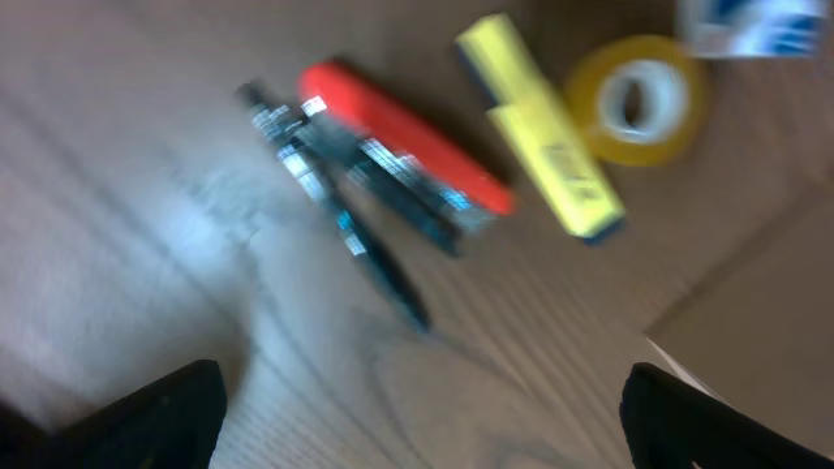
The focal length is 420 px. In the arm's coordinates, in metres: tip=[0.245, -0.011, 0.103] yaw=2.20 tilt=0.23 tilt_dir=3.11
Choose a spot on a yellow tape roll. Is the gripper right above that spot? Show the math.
Yellow tape roll: pixel (644, 64)
Going straight down, the gripper lands at: (384, 239)
Offset right in the image: about 0.113 m
Offset up in the image: about 0.081 m
Image right, in the arm's axes = (cos(yaw), sin(yaw)) = (cos(2.20), sin(2.20)) = (-0.589, 0.808)
Image up, in the arm's axes = (-sin(yaw), cos(yaw)) = (-0.808, -0.589)
Move = offset right * image right + offset up * image up = 0.113 * (-0.589, 0.808) + 0.081 * (-0.808, -0.589) = (-0.132, 0.044) m
Target = tip + move = (0.245, -0.011) + (-0.132, 0.044) = (0.113, 0.033) m
Distance to move = sqrt((-0.132)^2 + 0.044^2) = 0.139 m
Lined up (within 0.02 m)? 0.139 >= 0.02, so no
